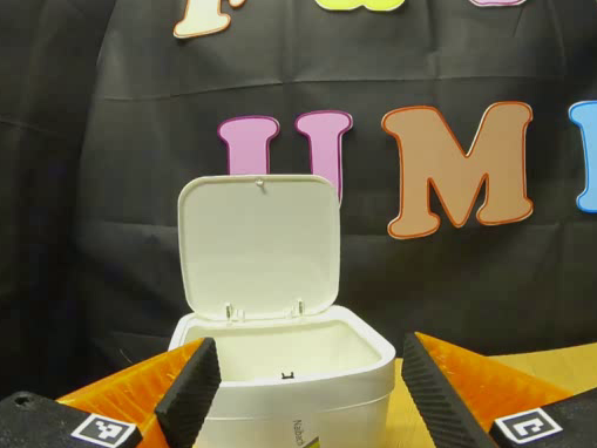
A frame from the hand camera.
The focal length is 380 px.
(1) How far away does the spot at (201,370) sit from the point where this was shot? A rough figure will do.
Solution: 13 cm
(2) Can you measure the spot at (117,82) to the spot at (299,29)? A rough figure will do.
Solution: 51 cm
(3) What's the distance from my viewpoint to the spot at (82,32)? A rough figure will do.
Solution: 74 cm
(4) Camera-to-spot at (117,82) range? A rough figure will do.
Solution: 85 cm
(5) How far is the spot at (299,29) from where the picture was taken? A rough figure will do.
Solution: 76 cm
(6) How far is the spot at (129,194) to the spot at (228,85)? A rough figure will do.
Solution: 39 cm
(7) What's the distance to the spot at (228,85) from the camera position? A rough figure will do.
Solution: 81 cm
